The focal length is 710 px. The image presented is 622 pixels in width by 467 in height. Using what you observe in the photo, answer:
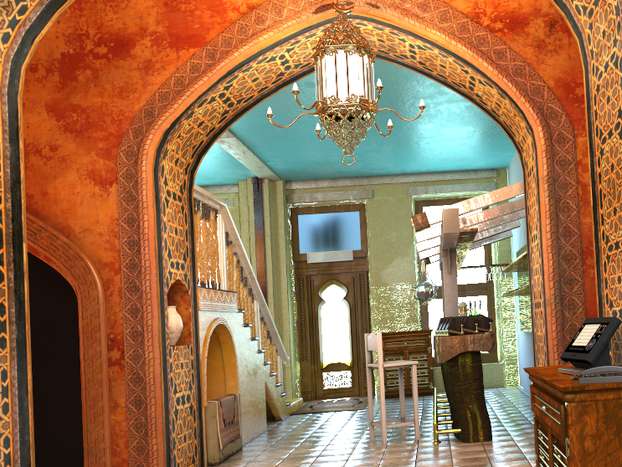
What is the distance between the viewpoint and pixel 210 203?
9069 millimetres

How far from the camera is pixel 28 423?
4.79m

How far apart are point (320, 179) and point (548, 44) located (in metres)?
8.42

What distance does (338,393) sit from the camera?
14.5m

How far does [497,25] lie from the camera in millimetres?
6754

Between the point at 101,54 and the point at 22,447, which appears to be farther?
the point at 101,54

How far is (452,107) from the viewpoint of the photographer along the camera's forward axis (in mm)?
10173

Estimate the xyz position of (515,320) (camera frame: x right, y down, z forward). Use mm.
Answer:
(4080, 1720, 13840)

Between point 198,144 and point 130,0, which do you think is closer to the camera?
point 130,0

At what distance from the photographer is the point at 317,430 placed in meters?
10.1

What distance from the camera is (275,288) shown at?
14383mm

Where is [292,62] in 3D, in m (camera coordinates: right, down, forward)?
(-0.18, -1.74, 7.72)

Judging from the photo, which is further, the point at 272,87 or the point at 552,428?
the point at 272,87

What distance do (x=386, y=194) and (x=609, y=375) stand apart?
1140cm

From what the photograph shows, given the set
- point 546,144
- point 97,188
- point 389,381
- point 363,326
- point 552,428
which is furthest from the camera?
point 363,326

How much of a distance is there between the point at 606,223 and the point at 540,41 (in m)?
3.20

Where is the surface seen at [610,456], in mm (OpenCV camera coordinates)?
(1471, 1096, 3228)

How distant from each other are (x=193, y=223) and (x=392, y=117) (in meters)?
3.78

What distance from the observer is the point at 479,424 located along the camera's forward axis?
7787 millimetres

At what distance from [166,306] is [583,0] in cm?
468

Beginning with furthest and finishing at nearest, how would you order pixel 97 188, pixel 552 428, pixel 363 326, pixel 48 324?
pixel 363 326, pixel 48 324, pixel 97 188, pixel 552 428

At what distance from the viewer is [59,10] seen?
512 cm

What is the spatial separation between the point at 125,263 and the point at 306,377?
8.13m
